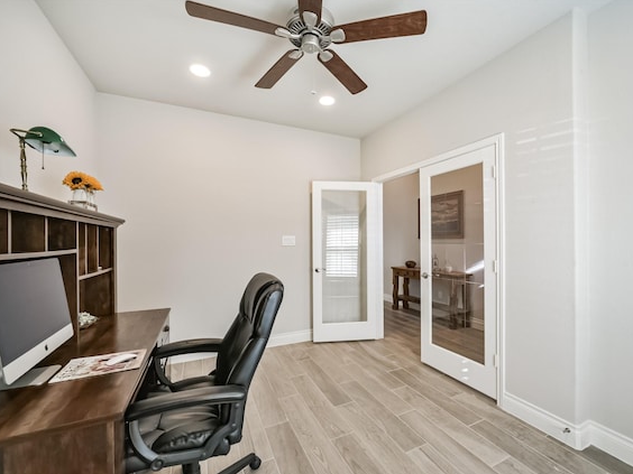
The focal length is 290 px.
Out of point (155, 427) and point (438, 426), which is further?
point (438, 426)

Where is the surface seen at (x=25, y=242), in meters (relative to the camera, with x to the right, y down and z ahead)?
(-1.36, 0.03, 1.42)

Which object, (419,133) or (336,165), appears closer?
(419,133)

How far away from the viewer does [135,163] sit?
10.0 feet

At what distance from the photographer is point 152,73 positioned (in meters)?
2.58

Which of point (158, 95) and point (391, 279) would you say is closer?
point (158, 95)

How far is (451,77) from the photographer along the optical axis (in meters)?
2.50

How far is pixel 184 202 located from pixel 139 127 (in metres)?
0.86

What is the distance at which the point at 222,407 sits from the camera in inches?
50.7

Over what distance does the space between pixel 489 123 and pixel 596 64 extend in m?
0.67

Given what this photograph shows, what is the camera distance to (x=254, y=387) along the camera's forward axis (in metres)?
2.59

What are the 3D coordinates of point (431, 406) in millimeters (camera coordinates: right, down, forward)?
(911, 1332, 2203)

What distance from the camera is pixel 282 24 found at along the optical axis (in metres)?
1.97

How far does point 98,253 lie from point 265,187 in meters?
1.85

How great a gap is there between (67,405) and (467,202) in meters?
2.79

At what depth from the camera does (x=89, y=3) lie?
1856mm

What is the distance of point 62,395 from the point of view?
1.08 meters

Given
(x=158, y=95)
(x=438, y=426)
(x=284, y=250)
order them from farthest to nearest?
(x=284, y=250), (x=158, y=95), (x=438, y=426)

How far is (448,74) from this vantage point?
2.45 m

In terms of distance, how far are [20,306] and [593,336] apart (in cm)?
304

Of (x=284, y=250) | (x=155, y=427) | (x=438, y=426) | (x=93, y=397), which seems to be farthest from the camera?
(x=284, y=250)

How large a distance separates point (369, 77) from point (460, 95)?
0.83 metres

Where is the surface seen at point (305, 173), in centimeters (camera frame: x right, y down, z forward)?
(-13, -84, 380)
